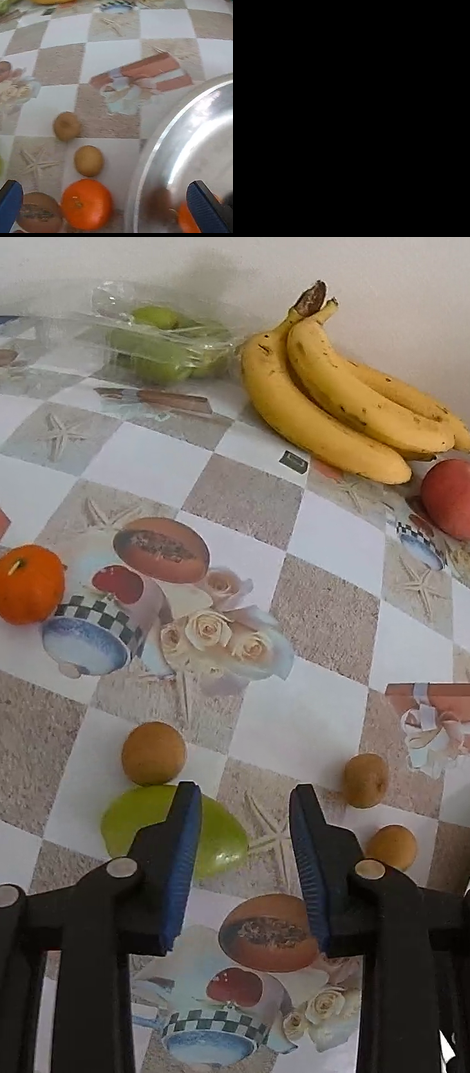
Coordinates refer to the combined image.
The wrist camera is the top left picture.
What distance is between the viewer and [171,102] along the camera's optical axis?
0.636 ft

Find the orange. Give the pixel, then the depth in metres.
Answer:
[87, 204], 0.134 metres

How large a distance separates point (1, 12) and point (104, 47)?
0.264 meters

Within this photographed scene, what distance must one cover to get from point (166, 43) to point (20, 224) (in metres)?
0.244

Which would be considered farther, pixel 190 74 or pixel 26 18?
pixel 26 18

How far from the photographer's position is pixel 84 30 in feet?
0.853

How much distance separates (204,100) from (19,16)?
0.333m

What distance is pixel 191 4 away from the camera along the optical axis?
0.256 metres

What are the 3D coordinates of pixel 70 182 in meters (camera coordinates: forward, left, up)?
(0.176, 0.041, -0.058)

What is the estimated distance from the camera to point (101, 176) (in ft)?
0.570

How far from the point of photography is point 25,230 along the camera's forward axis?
6.26 inches

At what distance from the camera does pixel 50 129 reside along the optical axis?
20.3 centimetres

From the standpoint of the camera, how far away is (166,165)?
0.156 m

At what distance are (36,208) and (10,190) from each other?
3.63 inches

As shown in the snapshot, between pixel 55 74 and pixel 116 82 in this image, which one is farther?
pixel 55 74

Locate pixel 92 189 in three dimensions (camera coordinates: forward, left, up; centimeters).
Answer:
(13.9, 1.6, -5.1)

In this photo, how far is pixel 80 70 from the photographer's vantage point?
0.755 ft
